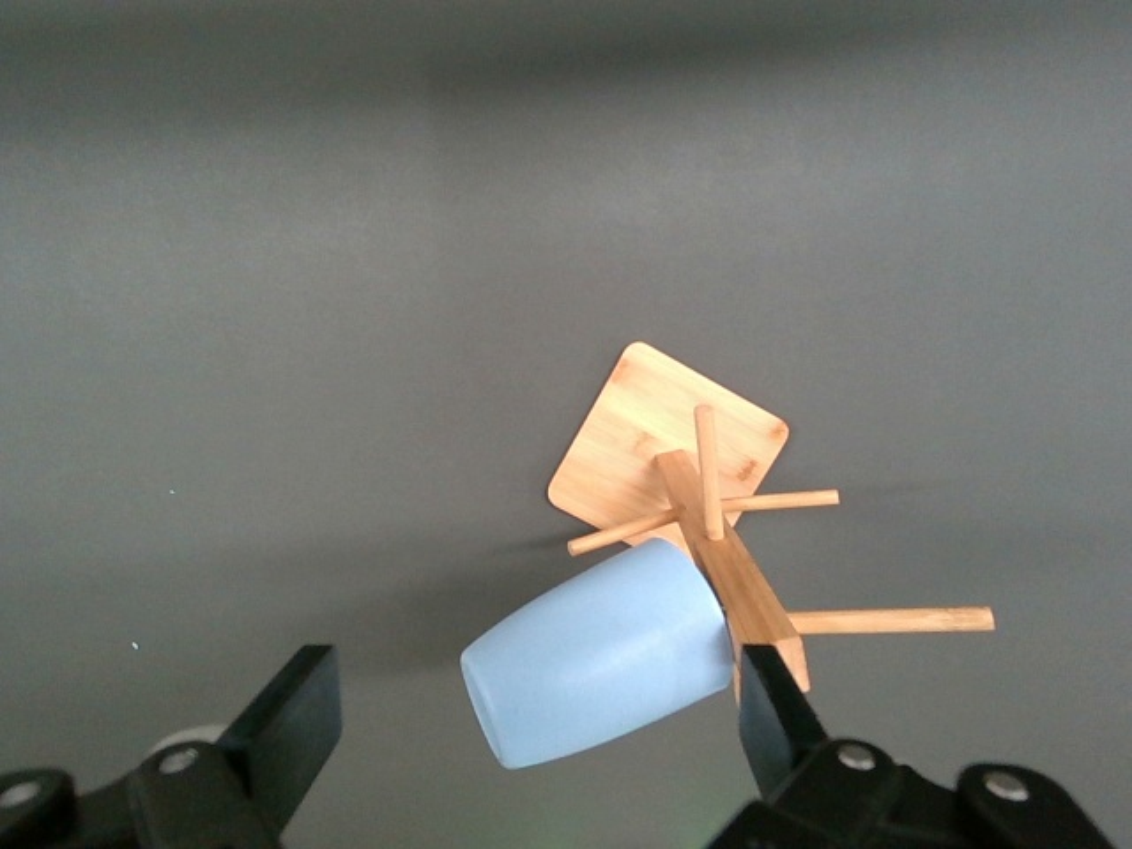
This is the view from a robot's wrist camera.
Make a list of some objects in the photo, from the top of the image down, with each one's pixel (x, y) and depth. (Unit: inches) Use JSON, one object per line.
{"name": "wooden mug rack", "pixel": [664, 450], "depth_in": 23.5}
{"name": "light blue cup", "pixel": [639, 637], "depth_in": 11.5}

